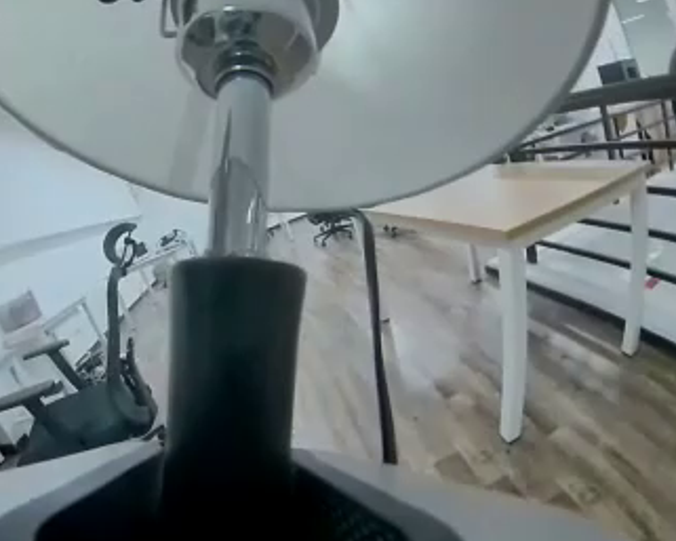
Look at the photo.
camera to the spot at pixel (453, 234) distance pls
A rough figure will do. 98 cm.
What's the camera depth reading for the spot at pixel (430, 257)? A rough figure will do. 279 cm.
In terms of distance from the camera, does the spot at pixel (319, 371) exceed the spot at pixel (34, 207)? No.
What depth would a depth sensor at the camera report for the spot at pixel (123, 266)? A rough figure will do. 102 cm.
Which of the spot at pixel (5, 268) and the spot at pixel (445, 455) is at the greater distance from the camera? The spot at pixel (5, 268).
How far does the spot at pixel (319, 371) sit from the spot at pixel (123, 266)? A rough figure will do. 115 cm.
